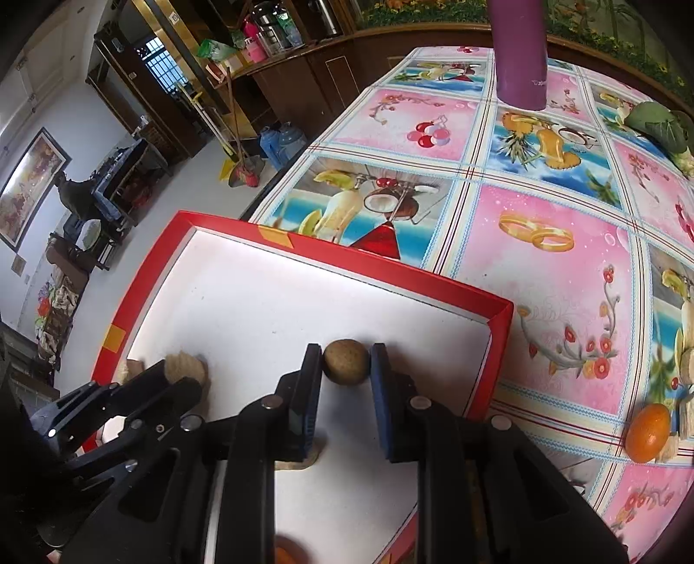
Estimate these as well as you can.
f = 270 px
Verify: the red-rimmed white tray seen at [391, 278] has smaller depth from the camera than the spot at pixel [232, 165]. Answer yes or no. yes
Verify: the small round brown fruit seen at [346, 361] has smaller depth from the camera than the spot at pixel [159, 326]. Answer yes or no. yes
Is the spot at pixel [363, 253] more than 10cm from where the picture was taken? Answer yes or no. yes
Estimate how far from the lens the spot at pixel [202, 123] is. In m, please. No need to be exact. approx. 2.79m
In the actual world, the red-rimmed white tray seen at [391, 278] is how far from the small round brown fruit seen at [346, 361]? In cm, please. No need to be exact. approx. 5cm
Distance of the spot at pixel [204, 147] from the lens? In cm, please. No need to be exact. approx. 278cm
